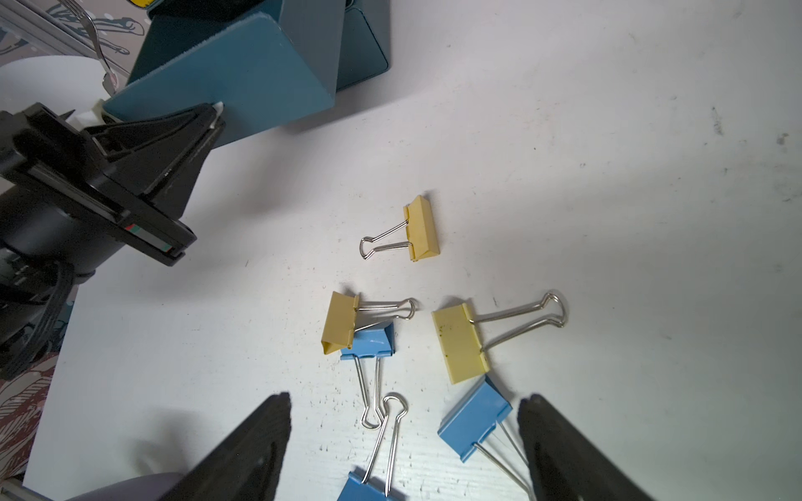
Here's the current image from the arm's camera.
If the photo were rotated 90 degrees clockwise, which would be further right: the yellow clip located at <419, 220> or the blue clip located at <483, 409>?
The yellow clip.
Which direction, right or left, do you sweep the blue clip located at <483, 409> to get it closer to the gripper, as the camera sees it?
Left.
